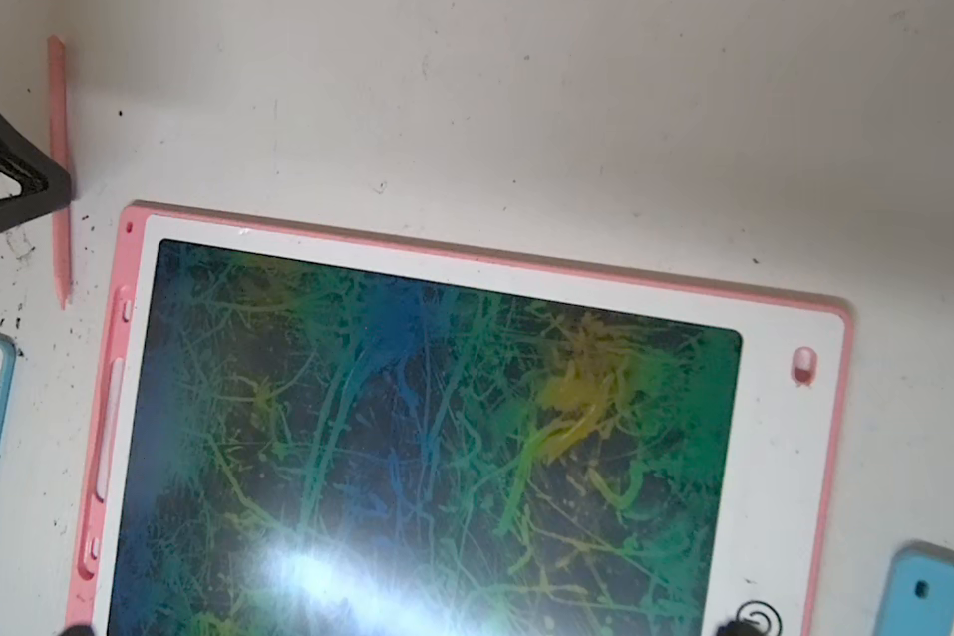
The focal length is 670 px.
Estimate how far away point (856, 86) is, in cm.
20.7
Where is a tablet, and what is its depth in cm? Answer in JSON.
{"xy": [446, 478], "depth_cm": 24.4}
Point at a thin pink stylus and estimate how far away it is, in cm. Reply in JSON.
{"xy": [60, 134], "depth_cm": 31.4}
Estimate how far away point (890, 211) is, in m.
0.203
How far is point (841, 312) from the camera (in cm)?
20.6
